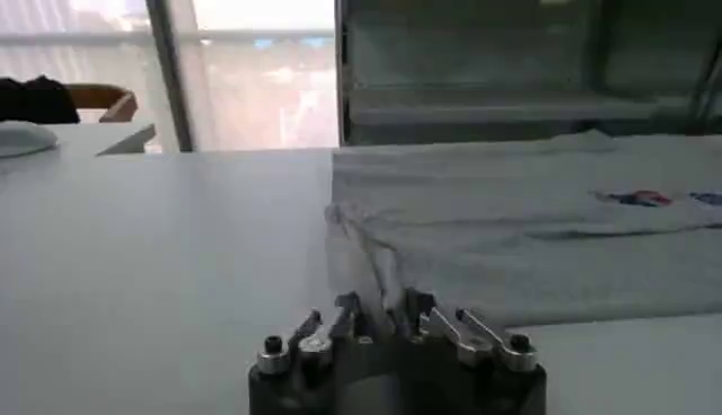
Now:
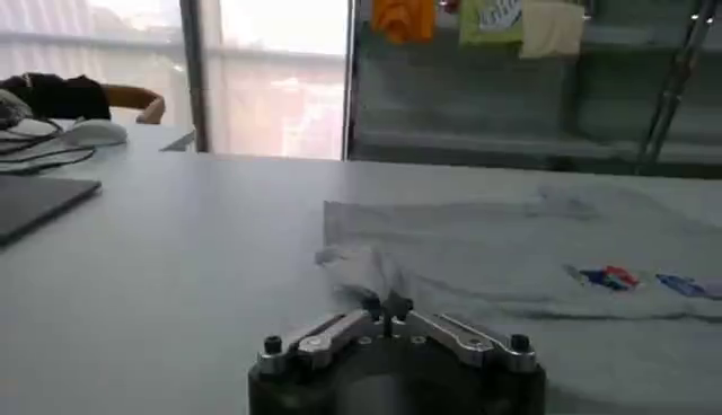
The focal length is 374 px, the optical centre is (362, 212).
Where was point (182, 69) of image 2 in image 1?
[155, 59]
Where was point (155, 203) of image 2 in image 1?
[57, 237]
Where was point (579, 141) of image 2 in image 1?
[612, 101]
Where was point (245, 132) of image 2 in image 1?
[232, 125]
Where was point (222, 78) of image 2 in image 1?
[201, 67]
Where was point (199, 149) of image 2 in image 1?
[181, 147]
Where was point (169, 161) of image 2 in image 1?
[105, 169]
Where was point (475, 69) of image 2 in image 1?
[483, 28]
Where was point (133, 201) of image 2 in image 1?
[25, 236]
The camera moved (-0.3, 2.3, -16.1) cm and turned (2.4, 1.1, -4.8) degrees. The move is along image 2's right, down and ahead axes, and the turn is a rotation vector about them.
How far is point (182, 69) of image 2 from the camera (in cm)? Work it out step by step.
Match in image 1: (155, 59)
Lens distortion: small
Without the rotation = (155, 59) rotated by (-2.4, -1.1, 4.8) degrees = (162, 59)
Disparity in x = 162 − 182 = -20 px
Pixels from centre = 162 − 362 = -200 px
Depth = (focal length × move right − pixels from centre × move ahead) / disparity = (374 × (-0.3) − (-200) × (-16.1)) / (-20) = (-112.2 − 3220) / (-20) = -3332.2 / (-20) = 166.6 cm
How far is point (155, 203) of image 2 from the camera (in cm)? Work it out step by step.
Match in image 1: (57, 237)
Lens distortion: small
Without the rotation = (57, 237) rotated by (-2.4, -1.1, 4.8) degrees = (42, 227)
Disparity in x = 42 − 155 = -113 px
Pixels from centre = 42 − 362 = -320 px
Depth = (focal length × move right − pixels from centre × move ahead) / disparity = (374 × (-0.3) − (-320) × (-16.1)) / (-113) = (-112.2 − 5152) / (-113) = -5264.2 / (-113) = 46.6 cm
